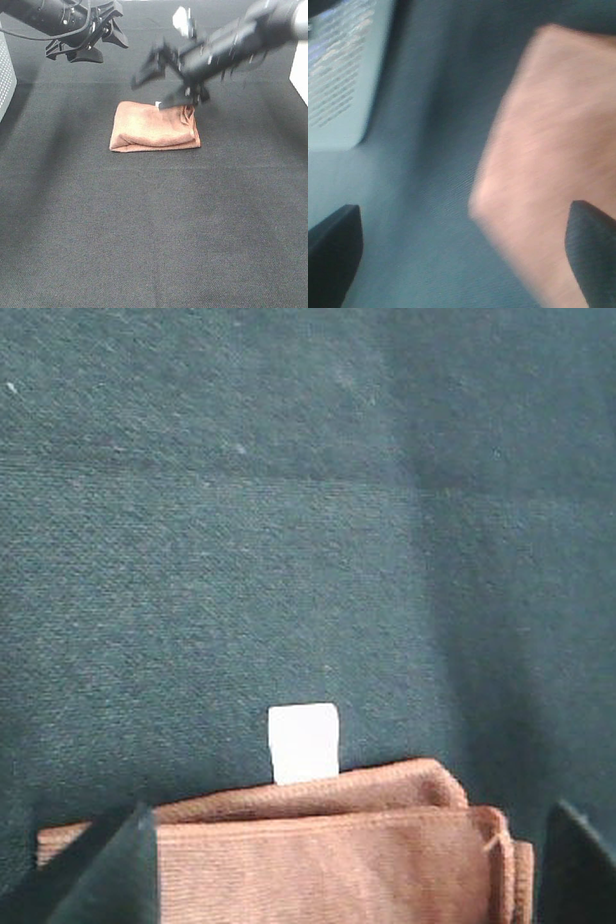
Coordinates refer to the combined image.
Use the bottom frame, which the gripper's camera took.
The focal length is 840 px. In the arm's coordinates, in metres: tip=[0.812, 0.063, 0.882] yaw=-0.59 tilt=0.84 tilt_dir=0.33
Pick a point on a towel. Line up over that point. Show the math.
Towel: pixel (318, 904)
Spot straight below the gripper: (41, 868)
Offset right in the picture: about 0.090 m
Offset up in the picture: about -0.011 m
Picture right, in the arm's axes = (cos(yaw), sin(yaw)) = (cos(-0.59), sin(-0.59)) = (0.831, -0.556)
Picture up, in the arm's axes = (-sin(yaw), cos(yaw)) = (0.556, 0.831)
Move = offset right * picture right + offset up * picture up = 0.090 * (0.831, -0.556) + (-0.011) * (0.556, 0.831) = (0.069, -0.059) m
Target = tip + move = (0.812, 0.063) + (0.069, -0.059) = (0.881, 0.004) m
Length of the move = sqrt(0.069^2 + (-0.059)^2) = 0.091 m
Already lined up (within 0.02 m)? 0.091 >= 0.02, so no
